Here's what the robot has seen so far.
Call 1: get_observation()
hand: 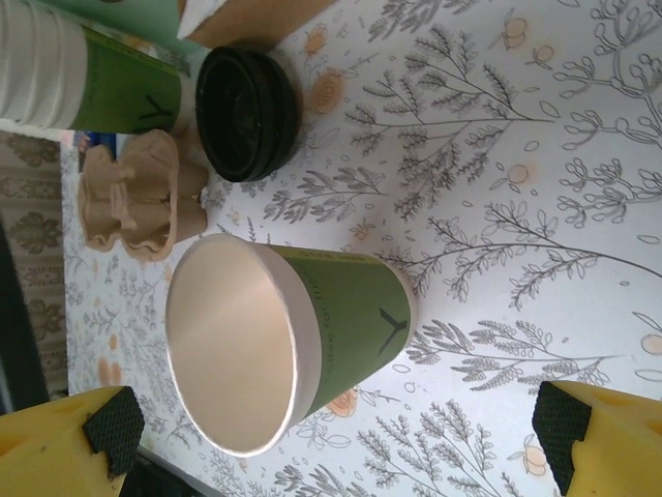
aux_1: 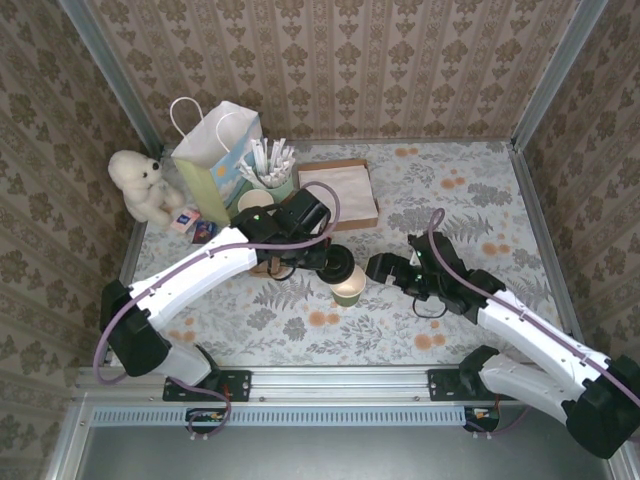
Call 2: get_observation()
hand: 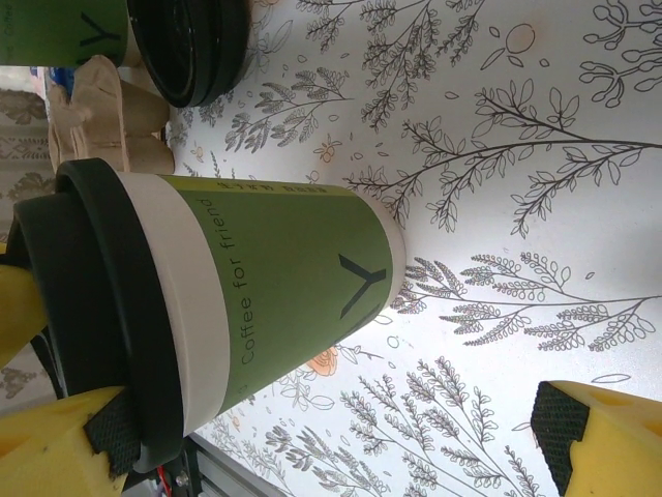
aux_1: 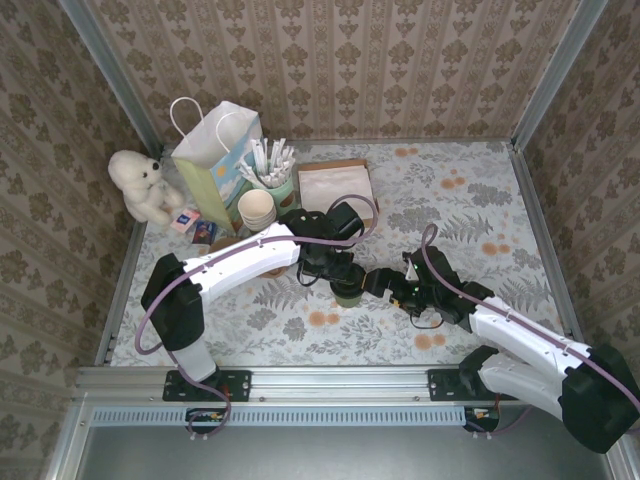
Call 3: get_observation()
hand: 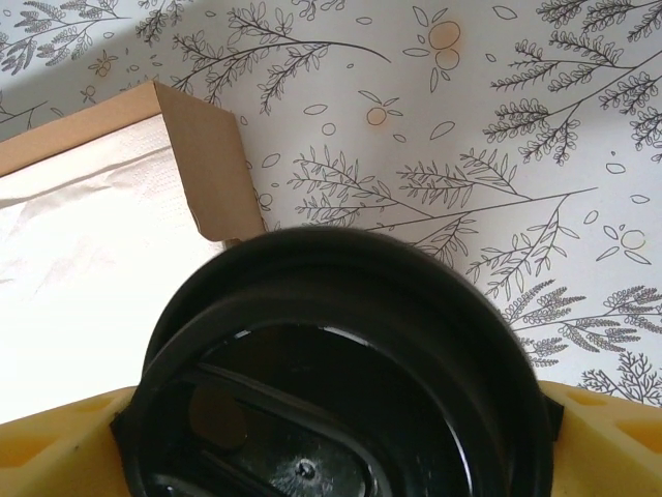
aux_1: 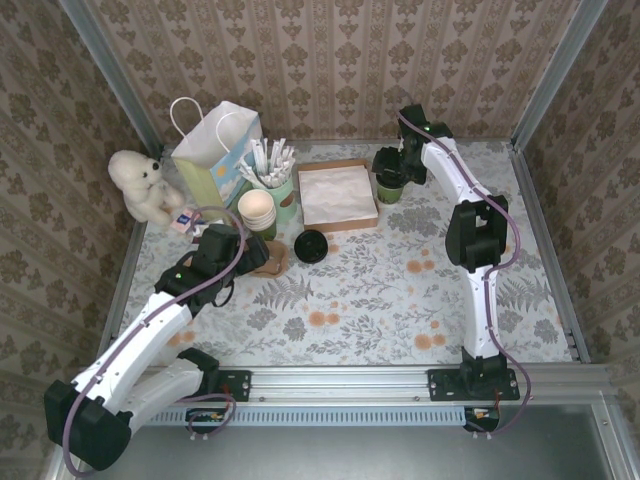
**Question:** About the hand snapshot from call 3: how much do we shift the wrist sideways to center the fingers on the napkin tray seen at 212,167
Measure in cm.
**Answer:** left by 5.1 cm

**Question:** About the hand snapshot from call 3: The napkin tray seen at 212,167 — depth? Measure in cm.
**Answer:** about 16.9 cm

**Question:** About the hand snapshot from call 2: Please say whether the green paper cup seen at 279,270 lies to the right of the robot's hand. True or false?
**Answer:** false

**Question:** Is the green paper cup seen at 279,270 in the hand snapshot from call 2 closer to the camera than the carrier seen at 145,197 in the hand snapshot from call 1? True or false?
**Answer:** true

